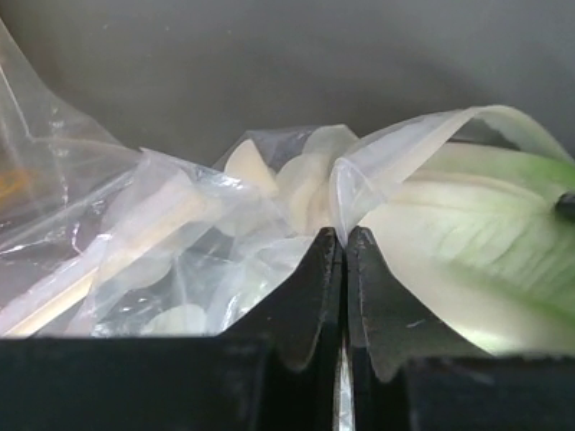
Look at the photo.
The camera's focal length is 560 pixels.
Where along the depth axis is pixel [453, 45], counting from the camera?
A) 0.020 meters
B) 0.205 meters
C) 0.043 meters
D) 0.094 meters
B)
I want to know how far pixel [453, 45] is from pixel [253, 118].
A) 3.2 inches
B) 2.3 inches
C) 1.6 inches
A)
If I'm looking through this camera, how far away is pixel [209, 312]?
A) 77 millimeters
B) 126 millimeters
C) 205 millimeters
C)
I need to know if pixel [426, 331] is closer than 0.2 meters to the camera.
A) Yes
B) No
A)
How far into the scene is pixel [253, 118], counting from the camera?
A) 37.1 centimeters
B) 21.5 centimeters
B)
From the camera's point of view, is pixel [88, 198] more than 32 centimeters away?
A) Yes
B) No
B)
